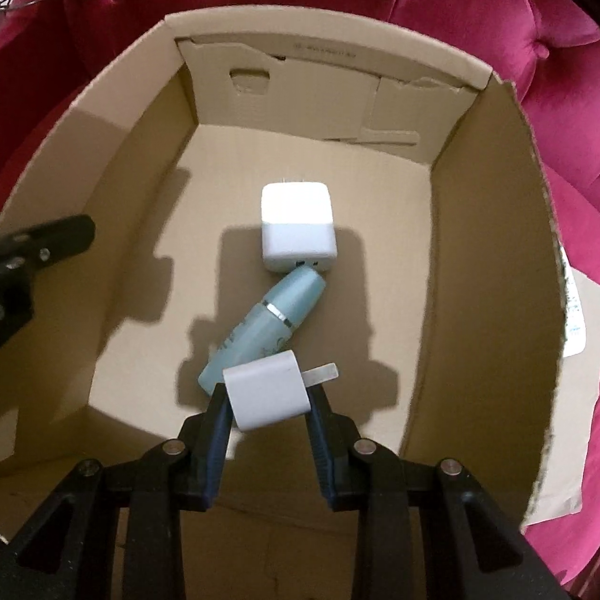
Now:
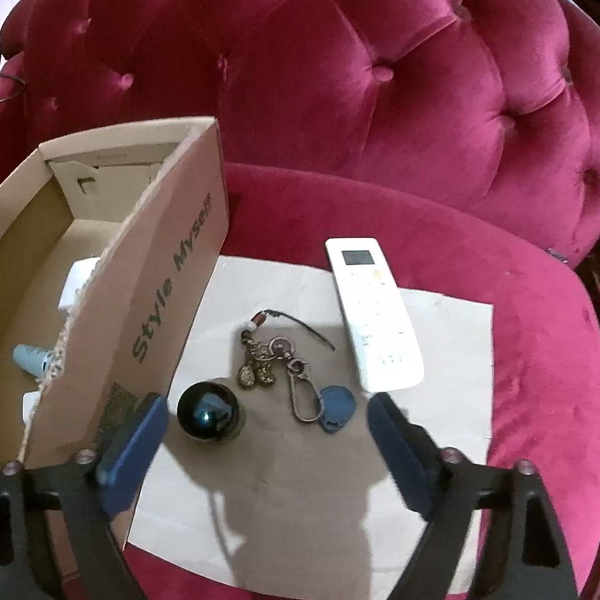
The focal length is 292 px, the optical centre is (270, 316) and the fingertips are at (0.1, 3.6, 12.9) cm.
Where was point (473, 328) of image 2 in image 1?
[597, 306]
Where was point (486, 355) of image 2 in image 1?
out of view
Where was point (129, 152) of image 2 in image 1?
[358, 53]
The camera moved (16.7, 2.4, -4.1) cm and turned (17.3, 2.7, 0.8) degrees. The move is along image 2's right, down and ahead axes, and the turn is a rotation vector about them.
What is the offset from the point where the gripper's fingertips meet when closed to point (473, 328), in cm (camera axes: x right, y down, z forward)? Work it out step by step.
Same point in image 1: (597, 306)
Lens distortion: too large to triangulate
Depth by eye ≈ 20.5 cm
Right of the camera ≈ 17.3 cm
Down from the camera ≈ 1.1 cm
From the fingertips = (right, down, depth) - fingertips = (17.3, 1.1, 20.5) - (0.1, 3.6, 12.9) = (17.2, -2.5, 7.6) cm
Between the fingers? no
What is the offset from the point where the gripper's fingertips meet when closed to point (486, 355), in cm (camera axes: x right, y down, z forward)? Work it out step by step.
Same point in image 1: out of view, so can't triangulate
Depth by eye ≈ 19.6 cm
Right of the camera ≈ 18.3 cm
Down from the camera ≈ 3.4 cm
From the fingertips = (right, down, depth) - fingertips = (18.3, 3.4, 19.6) - (0.1, 3.6, 12.9) = (18.2, -0.2, 6.7) cm
Between the fingers? no
